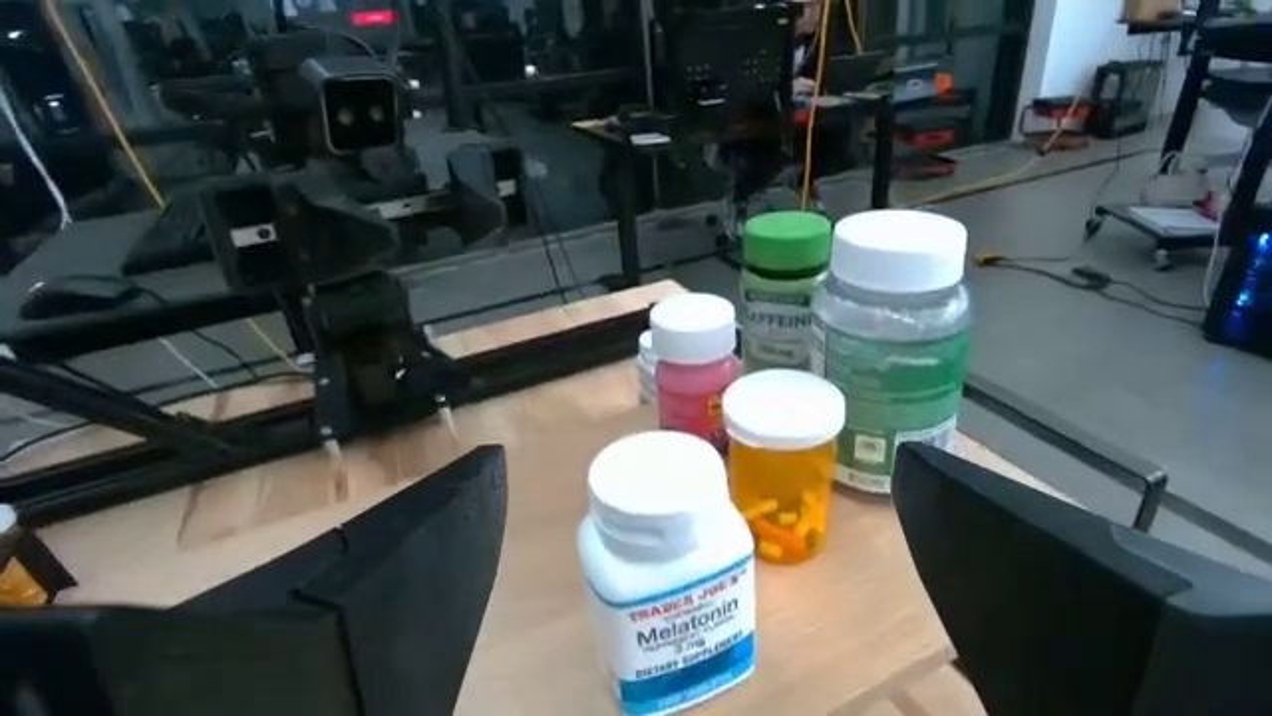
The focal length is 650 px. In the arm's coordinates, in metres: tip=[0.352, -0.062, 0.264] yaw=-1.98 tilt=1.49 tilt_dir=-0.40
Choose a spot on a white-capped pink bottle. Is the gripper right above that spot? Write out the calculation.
White-capped pink bottle: pixel (692, 372)
Spot straight below the gripper: below the picture
Error right in the picture ≈ 0.000 m
Error up in the picture ≈ 0.165 m
Picture right, in the arm's axes = (cos(yaw), sin(yaw)) = (cos(-1.98), sin(-1.98)) = (-0.398, -0.917)
Picture up, in the arm's axes = (-sin(yaw), cos(yaw)) = (0.917, -0.398)
Move = error right × picture right + error up × picture up = 0.000 × (-0.398, -0.917) + 0.165 × (0.917, -0.398) = (0.151, -0.066) m
Target = tip + move = (0.352, -0.062) + (0.151, -0.066) = (0.503, -0.128) m
Length of the move = √(0.151² + (-0.066)²) = 0.165 m
Lined up (within 0.02 m)? 0.165 ≥ 0.02, so no
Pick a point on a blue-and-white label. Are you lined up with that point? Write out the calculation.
Blue-and-white label: pixel (688, 641)
Spot straight below the gripper: below the picture
Error right in the picture ≈ -0.008 m
Error up in the picture ≈ 0.047 m
Picture right, in the arm's axes = (cos(yaw), sin(yaw)) = (cos(-1.98), sin(-1.98)) = (-0.398, -0.917)
Picture up, in the arm's axes = (-sin(yaw), cos(yaw)) = (0.917, -0.398)
Move = error right × picture right + error up × picture up = -0.008 × (-0.398, -0.917) + 0.047 × (0.917, -0.398) = (0.046, -0.011) m
Target = tip + move = (0.352, -0.062) + (0.046, -0.011) = (0.398, -0.073) m
Length of the move = √(0.046² + (-0.011)²) = 0.047 m
Lined up (within 0.02 m)? 0.047 ≥ 0.02, so no
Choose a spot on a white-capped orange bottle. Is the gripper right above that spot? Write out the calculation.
White-capped orange bottle: pixel (782, 464)
Spot straight below the gripper: below the picture
Error right in the picture ≈ 0.029 m
Error up in the picture ≈ 0.104 m
Picture right, in the arm's axes = (cos(yaw), sin(yaw)) = (cos(-1.98), sin(-1.98)) = (-0.398, -0.917)
Picture up, in the arm's axes = (-sin(yaw), cos(yaw)) = (0.917, -0.398)
Move = error right × picture right + error up × picture up = 0.029 × (-0.398, -0.917) + 0.104 × (0.917, -0.398) = (0.084, -0.068) m
Target = tip + move = (0.352, -0.062) + (0.084, -0.068) = (0.436, -0.130) m
Length of the move = √(0.084² + (-0.068)²) = 0.108 m
Lined up (within 0.02 m)? 0.108 ≥ 0.02, so no
